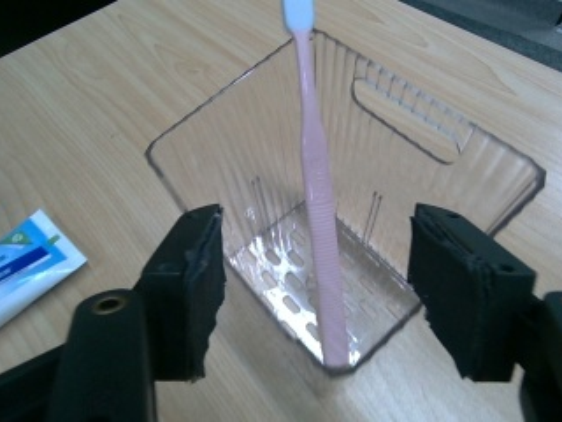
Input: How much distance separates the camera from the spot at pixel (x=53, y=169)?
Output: Approx. 289 millimetres.
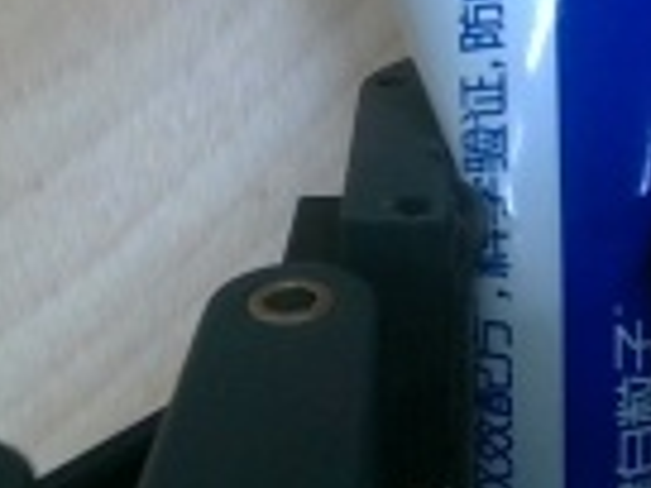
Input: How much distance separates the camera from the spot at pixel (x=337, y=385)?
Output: Approx. 69 millimetres.
